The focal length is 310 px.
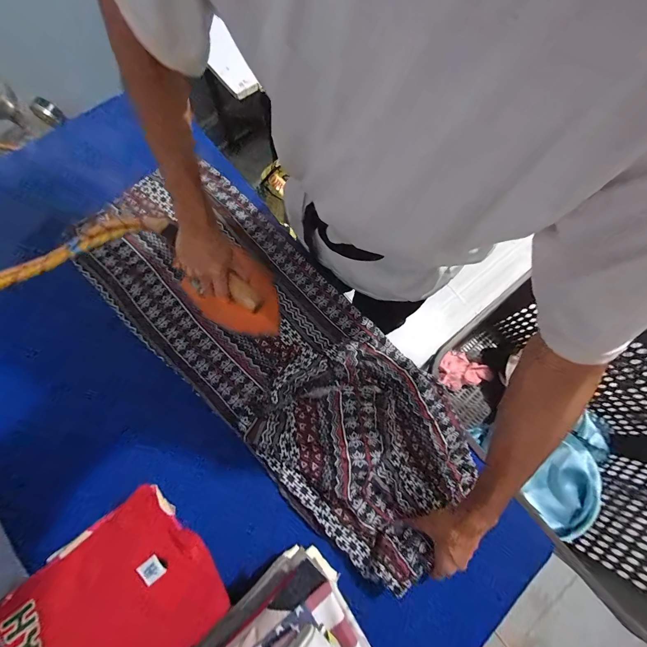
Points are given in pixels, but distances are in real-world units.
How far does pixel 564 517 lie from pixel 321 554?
534 mm

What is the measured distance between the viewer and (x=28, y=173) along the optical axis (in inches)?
25.76

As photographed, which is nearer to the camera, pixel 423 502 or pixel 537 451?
pixel 537 451

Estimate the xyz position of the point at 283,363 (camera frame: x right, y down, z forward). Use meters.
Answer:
(-0.070, 0.070, 0.537)

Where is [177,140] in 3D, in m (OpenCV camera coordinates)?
(-0.188, -0.235, 0.395)

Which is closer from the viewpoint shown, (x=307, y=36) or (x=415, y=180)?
(x=307, y=36)

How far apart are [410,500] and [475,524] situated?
0.351 ft

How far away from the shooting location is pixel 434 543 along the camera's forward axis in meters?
0.45

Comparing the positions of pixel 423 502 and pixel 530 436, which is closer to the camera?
pixel 530 436

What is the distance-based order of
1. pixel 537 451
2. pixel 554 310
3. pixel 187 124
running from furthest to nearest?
1. pixel 187 124
2. pixel 537 451
3. pixel 554 310

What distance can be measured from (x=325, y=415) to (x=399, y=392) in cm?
13.2

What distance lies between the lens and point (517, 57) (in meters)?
0.16

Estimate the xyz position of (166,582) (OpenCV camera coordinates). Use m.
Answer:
(-0.215, 0.354, 0.422)

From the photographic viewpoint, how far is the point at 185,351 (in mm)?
546

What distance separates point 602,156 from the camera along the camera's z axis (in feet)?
0.58

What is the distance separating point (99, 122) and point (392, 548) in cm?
105.7

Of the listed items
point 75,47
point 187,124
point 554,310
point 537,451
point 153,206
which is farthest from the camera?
point 75,47

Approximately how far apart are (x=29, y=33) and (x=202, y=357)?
903 mm

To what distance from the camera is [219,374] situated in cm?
53.9

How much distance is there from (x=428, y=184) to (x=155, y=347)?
0.51 metres

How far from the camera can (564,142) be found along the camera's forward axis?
17.9cm

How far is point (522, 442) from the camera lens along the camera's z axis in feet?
1.15

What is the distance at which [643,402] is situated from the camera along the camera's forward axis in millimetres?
693
